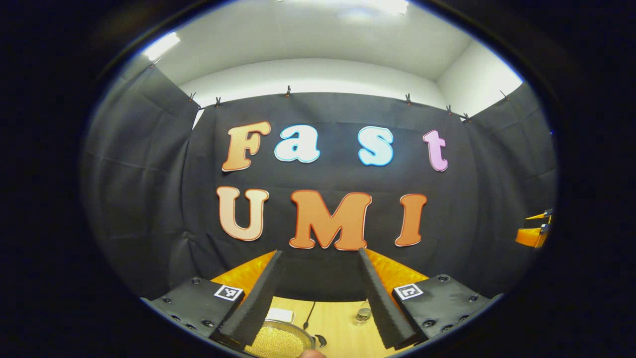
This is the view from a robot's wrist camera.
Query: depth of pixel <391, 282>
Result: Approx. 7.2 cm.
